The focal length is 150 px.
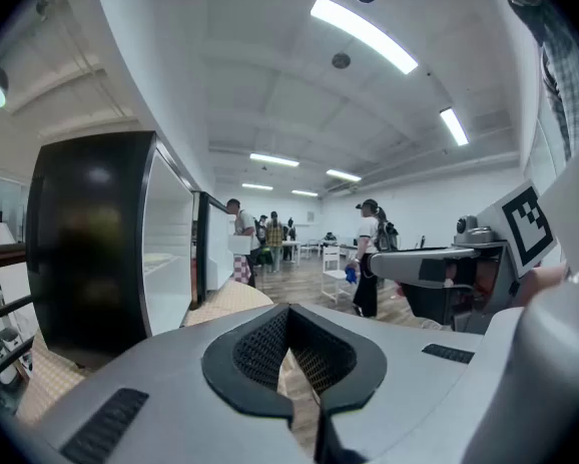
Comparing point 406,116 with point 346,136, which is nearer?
point 406,116

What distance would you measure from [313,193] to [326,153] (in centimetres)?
204.7

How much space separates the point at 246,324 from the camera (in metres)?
0.075

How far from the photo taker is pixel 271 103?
2.463m

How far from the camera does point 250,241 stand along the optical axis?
2.072 meters

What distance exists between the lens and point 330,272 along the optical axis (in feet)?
8.034

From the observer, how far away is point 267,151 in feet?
13.644

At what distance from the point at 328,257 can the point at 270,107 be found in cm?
318.8

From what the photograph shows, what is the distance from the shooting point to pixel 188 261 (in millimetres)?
524

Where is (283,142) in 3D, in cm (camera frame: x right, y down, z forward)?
(-14.2, -242.8, 375.4)

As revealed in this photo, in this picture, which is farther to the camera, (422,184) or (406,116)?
(422,184)

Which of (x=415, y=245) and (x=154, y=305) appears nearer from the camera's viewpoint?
(x=154, y=305)

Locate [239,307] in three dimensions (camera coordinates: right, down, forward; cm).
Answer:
(-21.5, 33.1, 60.8)

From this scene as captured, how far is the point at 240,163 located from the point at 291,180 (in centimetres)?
213.9

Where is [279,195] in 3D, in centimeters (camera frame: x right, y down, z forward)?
(-38.9, -149.1, 612.5)

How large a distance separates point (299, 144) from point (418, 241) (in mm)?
4452

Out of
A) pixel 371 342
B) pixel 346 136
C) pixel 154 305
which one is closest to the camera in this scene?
pixel 371 342

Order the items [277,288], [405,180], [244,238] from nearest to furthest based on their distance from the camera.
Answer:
[244,238] → [277,288] → [405,180]

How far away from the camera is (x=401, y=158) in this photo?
12.321 feet

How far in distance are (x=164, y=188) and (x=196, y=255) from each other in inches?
11.23

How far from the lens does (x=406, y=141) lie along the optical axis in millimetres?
3225

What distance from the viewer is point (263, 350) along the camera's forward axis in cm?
7.5

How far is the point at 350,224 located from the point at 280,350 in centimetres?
631.3
